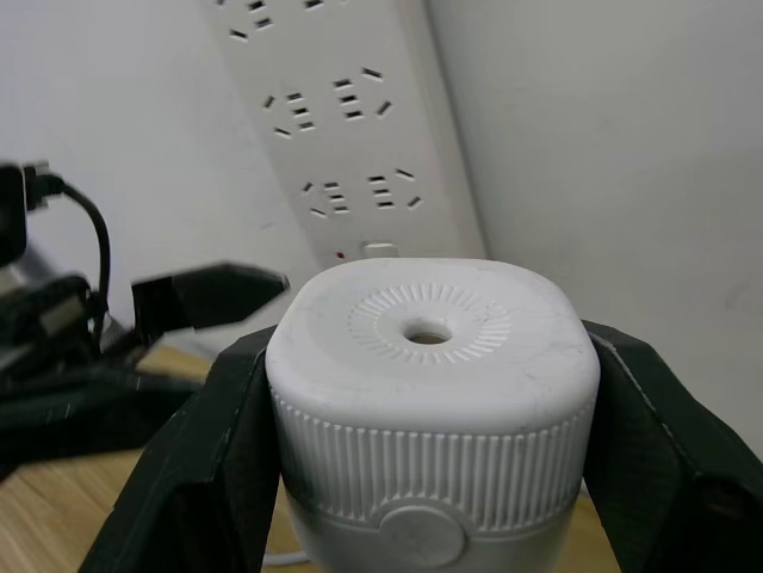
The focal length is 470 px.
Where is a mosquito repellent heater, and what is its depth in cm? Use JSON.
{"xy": [435, 381], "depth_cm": 6.8}
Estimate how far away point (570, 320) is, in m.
0.084
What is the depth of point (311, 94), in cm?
19.6
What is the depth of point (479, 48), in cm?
17.7
